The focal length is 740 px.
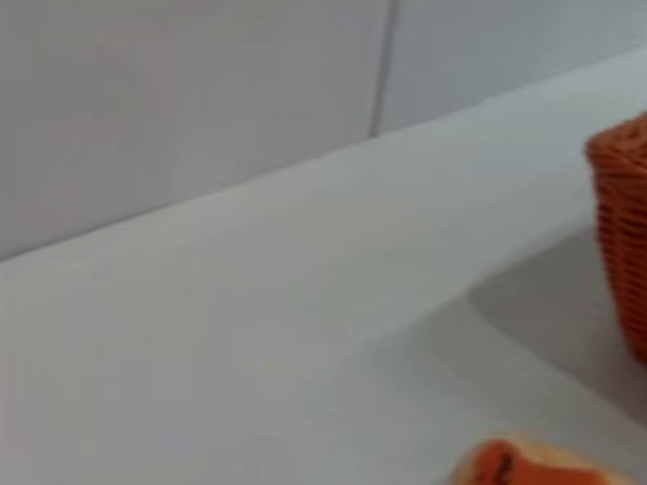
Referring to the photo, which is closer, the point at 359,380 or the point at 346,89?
the point at 359,380

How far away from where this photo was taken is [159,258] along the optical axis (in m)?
0.51

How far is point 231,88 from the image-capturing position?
540 millimetres

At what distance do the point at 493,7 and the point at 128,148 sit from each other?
36.2 centimetres

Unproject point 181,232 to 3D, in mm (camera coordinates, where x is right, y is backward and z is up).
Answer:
(-103, -539, 7)

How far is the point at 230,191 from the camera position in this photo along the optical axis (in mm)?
584

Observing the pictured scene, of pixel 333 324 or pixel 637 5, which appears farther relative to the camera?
pixel 637 5

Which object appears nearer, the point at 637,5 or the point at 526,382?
the point at 526,382

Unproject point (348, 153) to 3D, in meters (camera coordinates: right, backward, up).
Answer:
(0.022, -0.652, 0.078)

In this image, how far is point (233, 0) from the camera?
0.51m

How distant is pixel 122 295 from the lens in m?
0.48

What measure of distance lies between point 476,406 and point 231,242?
0.698 feet

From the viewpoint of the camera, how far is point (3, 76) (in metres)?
0.44

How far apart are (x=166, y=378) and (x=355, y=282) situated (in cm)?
14.7

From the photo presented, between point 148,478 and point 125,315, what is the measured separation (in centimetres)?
12.5

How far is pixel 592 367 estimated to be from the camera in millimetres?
449

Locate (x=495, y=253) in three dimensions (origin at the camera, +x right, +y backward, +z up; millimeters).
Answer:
(124, -541, -8)

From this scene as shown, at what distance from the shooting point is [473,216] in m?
0.58

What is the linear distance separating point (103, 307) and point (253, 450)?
0.15m

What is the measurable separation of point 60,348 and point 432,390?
0.22 meters

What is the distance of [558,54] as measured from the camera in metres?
0.77
